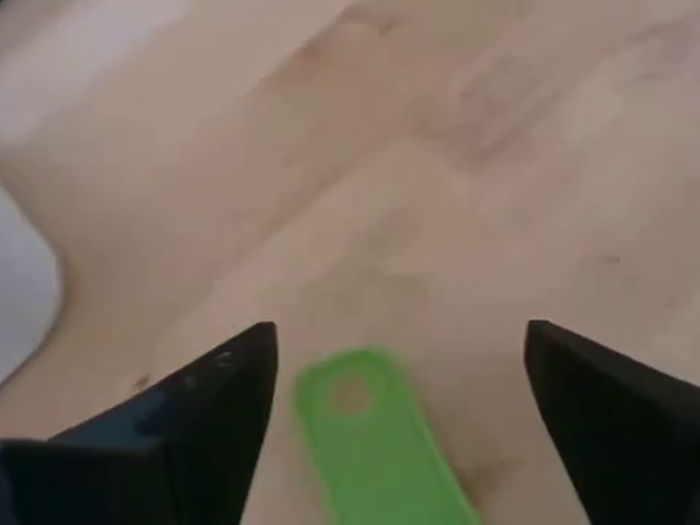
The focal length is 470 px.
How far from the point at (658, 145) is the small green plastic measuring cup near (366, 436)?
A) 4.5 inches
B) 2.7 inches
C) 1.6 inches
A
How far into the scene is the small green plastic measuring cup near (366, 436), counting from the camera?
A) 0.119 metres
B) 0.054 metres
A
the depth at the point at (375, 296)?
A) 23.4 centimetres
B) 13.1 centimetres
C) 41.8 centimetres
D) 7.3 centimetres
B
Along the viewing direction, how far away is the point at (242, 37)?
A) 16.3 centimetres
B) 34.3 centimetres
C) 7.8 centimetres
A
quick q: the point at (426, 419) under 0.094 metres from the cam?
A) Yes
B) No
B
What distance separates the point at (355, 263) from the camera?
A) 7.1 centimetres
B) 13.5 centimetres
B
